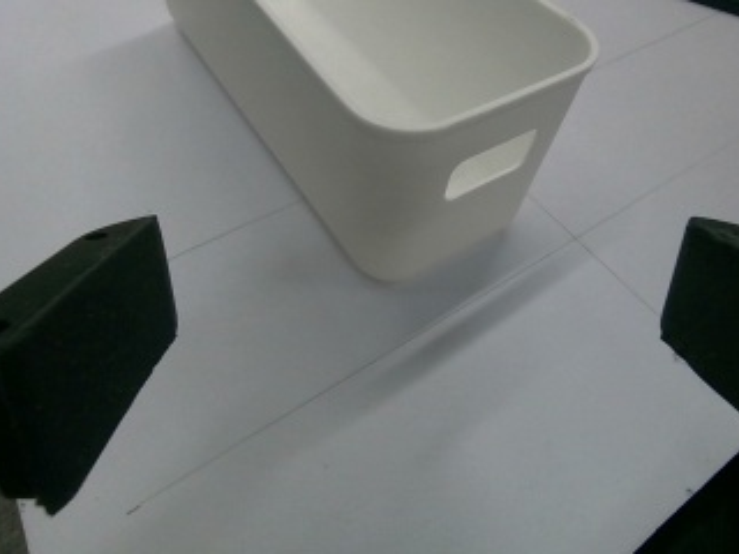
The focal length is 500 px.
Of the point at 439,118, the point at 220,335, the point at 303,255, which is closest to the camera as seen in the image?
the point at 220,335

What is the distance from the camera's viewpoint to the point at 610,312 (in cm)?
22.1

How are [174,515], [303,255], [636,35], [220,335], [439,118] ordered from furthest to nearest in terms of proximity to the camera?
[636,35], [439,118], [303,255], [220,335], [174,515]

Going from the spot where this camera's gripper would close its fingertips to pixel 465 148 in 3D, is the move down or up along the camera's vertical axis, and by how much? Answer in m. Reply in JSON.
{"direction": "up", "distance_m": 0.036}

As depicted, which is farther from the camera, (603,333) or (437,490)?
(603,333)

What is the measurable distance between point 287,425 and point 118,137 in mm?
190

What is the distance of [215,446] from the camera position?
0.615 ft

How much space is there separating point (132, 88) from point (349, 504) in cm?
26.5

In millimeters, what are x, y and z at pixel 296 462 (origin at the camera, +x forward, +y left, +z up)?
(184, 26, -68)

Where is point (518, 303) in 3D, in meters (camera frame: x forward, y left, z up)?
(0.223, -0.067, -0.012)

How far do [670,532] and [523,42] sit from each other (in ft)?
0.633

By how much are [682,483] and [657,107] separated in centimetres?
22.6

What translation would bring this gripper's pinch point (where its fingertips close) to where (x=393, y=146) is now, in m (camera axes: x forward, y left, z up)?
(0.042, 0.001, 0.034)

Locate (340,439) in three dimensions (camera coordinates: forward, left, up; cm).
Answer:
(18.9, 1.1, -6.1)

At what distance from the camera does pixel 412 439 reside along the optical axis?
0.622 ft

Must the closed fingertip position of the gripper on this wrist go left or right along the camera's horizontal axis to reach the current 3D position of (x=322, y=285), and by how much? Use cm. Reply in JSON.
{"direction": "left", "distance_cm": 2.9}

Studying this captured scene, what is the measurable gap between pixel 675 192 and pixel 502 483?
186mm

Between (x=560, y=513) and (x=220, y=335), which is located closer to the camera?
(x=560, y=513)

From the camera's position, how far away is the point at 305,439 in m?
0.189

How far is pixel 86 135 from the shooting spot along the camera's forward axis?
27.7 centimetres

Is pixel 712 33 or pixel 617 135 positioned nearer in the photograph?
pixel 617 135

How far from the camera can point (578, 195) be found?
0.260 meters

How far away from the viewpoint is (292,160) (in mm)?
239

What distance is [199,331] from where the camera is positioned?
213 mm

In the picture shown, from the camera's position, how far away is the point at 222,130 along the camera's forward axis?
0.923ft

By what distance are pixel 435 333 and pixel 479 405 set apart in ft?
0.115

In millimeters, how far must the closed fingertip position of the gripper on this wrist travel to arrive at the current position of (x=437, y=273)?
126
